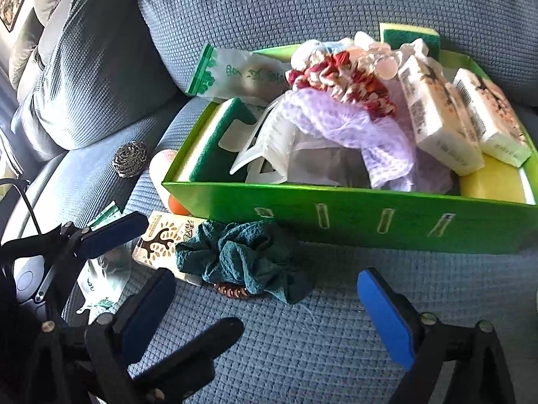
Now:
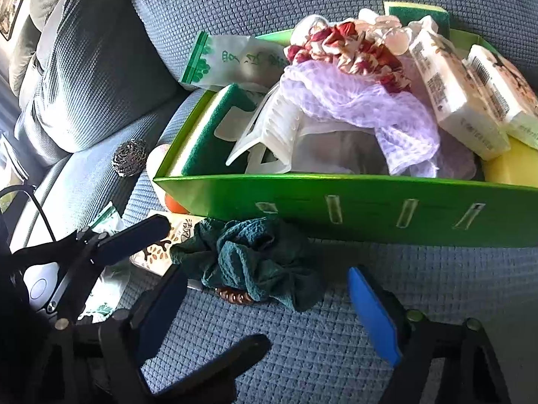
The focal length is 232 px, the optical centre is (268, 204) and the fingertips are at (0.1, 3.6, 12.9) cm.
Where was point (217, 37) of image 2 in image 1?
[222, 51]
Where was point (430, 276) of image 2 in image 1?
[408, 277]
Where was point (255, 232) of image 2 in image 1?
[253, 233]
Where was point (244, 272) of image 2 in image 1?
[243, 268]
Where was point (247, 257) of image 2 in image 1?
[246, 255]
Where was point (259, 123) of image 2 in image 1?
[261, 138]
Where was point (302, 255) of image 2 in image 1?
[294, 255]
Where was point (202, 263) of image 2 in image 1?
[204, 261]
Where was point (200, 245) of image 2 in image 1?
[203, 244]
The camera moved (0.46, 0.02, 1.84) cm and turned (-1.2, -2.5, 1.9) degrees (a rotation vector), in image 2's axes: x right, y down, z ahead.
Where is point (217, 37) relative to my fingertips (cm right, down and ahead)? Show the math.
In image 1: (222, 51)
Lens distortion: significant, but it mostly cancels in the depth
With the camera's turn undone = (222, 51) rotated by (1.2, 2.5, -1.9) degrees = (227, 47)
Parallax in x = 227 - 217 = 10 px
Pixels from centre = 227 - 268 = -41 px
Depth = (focal length · move right - pixels from centre · move ahead) / parallax = (232 · 0.46 - (-41) · 1.84) / 10 = (106.72 - (-75.44)) / 10 = 182.16 / 10 = 18.2 cm
Right of the camera ≈ -5.1 cm
Down from the camera ≈ -16.5 cm
Offset = (right, down, depth) - fingertips = (-5.1, -16.5, 18.2) - (0.1, 3.6, 12.9) = (-5.2, -20.1, 5.3) cm
Between the fingers? no
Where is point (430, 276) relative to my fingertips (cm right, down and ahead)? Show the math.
In image 1: (408, 277)
Lens distortion: too large to triangulate
Depth by eye ≈ 11.0 cm
Right of the camera ≈ 9.8 cm
Down from the camera ≈ 4.3 cm
Offset = (right, down, depth) - fingertips = (9.8, 4.3, 11.0) - (0.1, 3.6, 12.9) = (9.7, 0.7, -1.9) cm
Between the fingers? no
